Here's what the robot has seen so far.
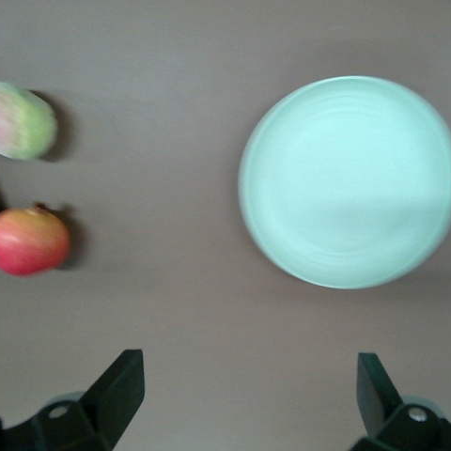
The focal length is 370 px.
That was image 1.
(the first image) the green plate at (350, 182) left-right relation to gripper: Right
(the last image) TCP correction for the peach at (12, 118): Left by 250 millimeters, then up by 143 millimeters
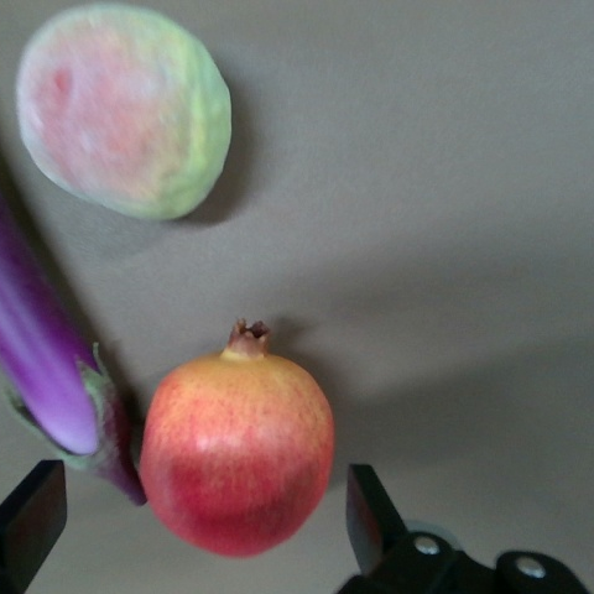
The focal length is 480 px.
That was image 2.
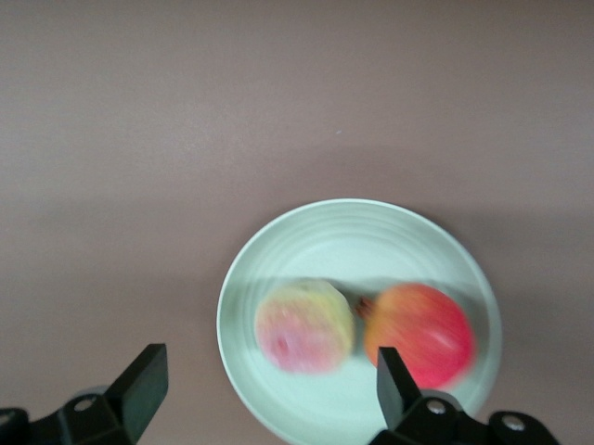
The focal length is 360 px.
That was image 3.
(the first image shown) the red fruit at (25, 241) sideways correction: Left by 255 millimeters
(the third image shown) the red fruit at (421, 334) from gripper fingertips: 133 millimeters
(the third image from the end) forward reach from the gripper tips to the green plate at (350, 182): 250 millimeters
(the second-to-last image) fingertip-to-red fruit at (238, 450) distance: 15 millimeters
